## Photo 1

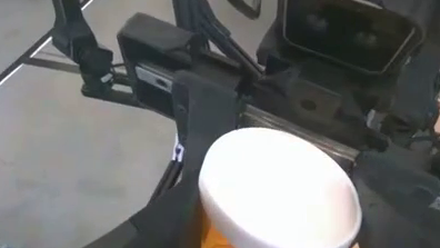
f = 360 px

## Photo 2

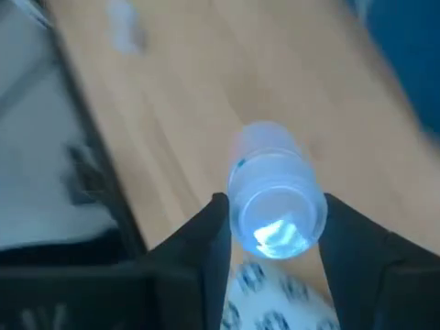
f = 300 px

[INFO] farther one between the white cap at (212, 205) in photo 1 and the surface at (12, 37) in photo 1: The surface at (12, 37) in photo 1
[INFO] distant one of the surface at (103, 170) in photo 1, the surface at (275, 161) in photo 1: The surface at (103, 170) in photo 1
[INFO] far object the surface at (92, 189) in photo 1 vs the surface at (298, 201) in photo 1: The surface at (92, 189) in photo 1
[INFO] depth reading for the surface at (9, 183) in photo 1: 166.3cm
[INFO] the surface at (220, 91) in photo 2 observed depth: 36.1cm
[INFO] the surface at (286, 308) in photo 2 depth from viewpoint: 25.9cm
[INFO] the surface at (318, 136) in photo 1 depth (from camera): 15.2cm
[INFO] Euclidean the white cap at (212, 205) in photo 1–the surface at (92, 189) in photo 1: 164.7cm
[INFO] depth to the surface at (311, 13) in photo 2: 32.0cm
